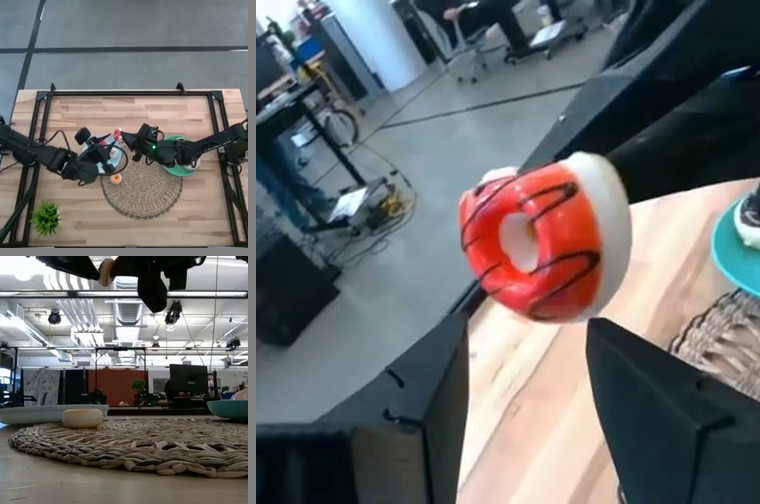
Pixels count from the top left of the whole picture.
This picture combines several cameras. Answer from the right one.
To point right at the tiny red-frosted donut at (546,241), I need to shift 0.001m right and 0.026m up.
